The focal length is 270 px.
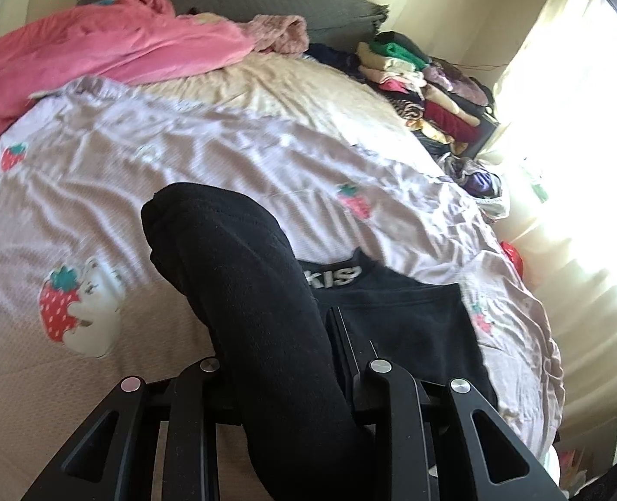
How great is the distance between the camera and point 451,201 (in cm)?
59.8

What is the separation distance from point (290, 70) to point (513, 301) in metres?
1.15

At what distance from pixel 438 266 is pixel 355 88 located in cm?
109.3

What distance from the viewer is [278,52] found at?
1144 millimetres

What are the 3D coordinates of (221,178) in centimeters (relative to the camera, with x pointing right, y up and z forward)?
(-10.8, 9.0, 31.4)

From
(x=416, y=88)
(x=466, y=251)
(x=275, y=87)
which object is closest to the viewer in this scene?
(x=466, y=251)

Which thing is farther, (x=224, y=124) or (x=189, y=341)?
(x=224, y=124)

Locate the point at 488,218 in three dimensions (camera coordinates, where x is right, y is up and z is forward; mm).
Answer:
(1079, 193, 1322)

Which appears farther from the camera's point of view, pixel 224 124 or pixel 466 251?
pixel 466 251

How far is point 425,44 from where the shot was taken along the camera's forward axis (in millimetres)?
1663

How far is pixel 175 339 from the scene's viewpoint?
0.19 metres

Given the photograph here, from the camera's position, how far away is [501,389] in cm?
28.1

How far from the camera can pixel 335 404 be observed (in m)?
0.06

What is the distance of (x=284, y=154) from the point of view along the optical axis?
40.0 centimetres

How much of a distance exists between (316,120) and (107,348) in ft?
2.11

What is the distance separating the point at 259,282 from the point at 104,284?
186 mm

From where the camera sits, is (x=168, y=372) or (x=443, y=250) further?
(x=443, y=250)

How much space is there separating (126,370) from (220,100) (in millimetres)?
582

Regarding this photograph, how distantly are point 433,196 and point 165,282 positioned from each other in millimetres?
571

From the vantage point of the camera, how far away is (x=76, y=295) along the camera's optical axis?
0.535ft

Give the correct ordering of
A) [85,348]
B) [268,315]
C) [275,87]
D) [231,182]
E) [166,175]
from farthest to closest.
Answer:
[275,87] → [231,182] → [166,175] → [85,348] → [268,315]

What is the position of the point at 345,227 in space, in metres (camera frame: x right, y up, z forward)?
(0.050, 0.032, 0.365)

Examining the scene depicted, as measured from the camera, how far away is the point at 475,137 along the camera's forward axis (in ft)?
4.91
